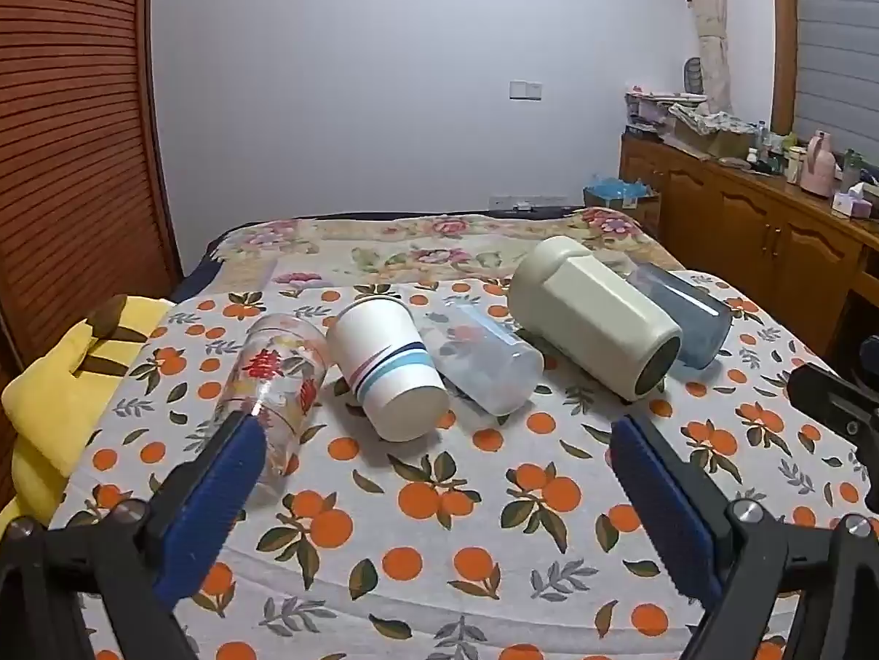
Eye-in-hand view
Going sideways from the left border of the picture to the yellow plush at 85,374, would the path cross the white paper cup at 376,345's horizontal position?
no
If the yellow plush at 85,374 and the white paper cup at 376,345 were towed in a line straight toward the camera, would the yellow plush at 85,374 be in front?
no
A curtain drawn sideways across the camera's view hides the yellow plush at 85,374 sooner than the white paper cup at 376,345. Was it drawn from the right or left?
left
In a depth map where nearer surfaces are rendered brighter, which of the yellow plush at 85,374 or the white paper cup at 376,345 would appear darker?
the yellow plush
